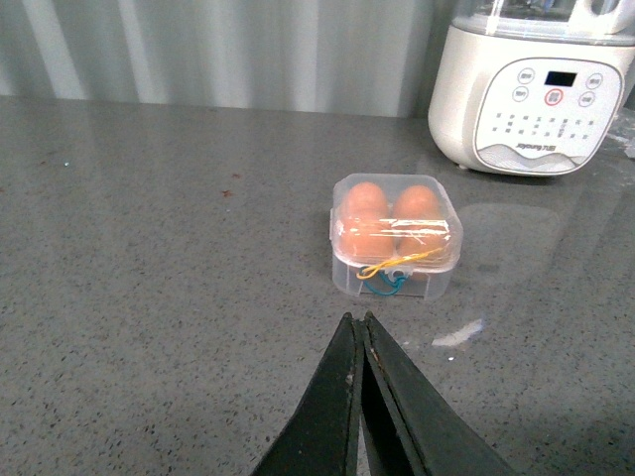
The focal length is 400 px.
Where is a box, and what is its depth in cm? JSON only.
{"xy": [395, 223], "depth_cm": 29.3}
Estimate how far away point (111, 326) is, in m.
0.273
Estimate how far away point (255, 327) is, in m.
0.280
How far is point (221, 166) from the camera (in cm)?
51.3
